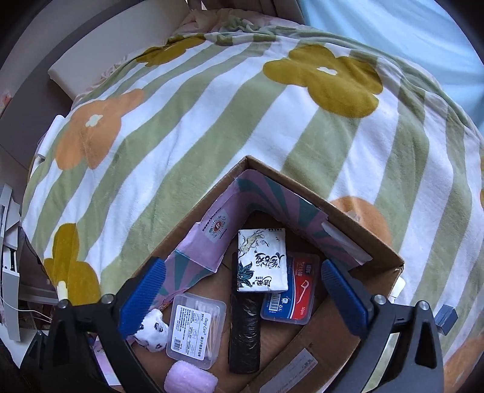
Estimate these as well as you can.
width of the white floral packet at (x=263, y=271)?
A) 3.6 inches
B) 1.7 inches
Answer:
B)
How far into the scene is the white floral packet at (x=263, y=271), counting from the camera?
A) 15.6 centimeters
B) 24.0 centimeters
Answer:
A)
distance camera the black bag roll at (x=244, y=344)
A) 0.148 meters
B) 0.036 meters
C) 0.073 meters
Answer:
A)
